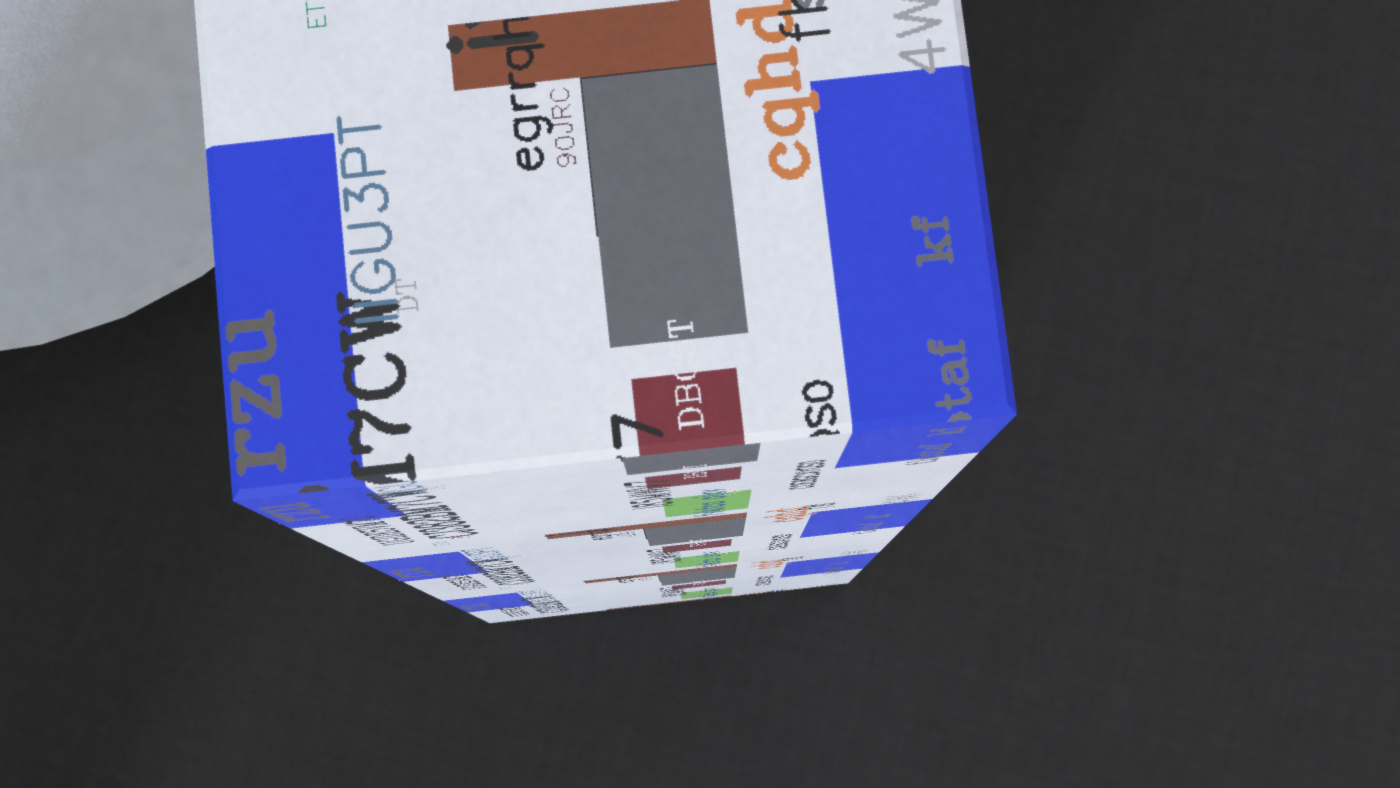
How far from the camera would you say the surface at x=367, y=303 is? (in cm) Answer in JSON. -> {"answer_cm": 18.1}
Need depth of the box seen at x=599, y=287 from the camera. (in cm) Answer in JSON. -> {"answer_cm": 18.1}
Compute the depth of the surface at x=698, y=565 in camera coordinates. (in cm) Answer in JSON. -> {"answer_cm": 30.9}
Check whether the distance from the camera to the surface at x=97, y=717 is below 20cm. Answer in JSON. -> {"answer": false}
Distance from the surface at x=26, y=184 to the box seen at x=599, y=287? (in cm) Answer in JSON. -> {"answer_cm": 25.1}
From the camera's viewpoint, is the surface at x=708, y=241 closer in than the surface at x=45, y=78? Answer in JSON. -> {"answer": true}
